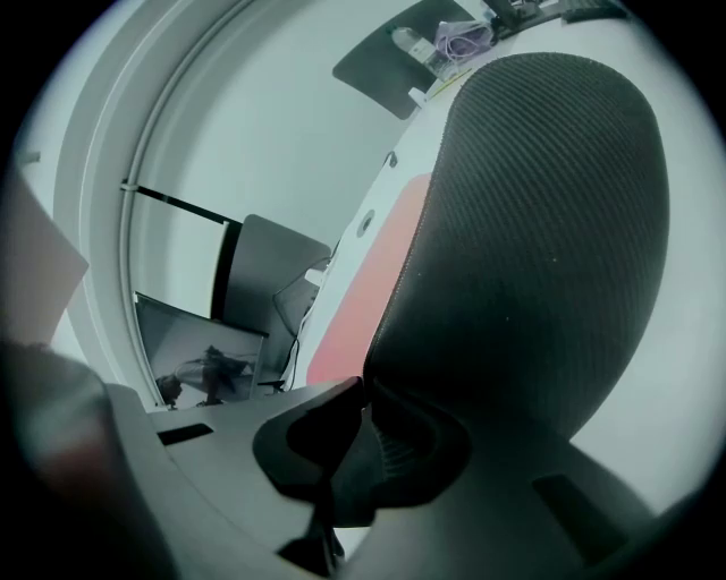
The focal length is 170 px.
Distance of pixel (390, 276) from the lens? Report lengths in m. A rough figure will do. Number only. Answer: 0.21
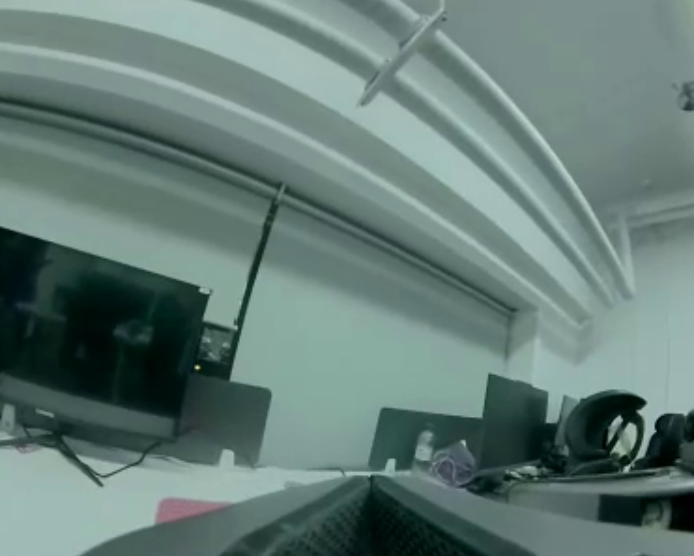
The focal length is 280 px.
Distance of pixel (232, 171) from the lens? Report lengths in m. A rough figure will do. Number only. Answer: 1.14
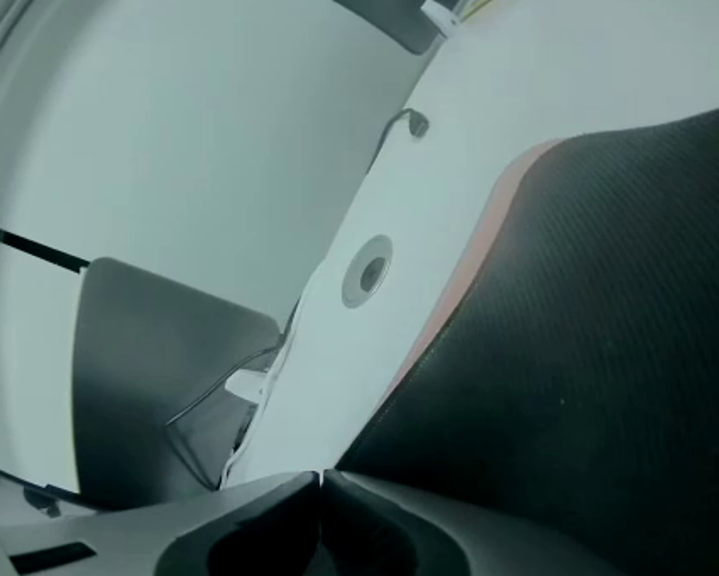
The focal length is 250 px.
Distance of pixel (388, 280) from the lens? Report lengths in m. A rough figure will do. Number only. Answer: 0.20
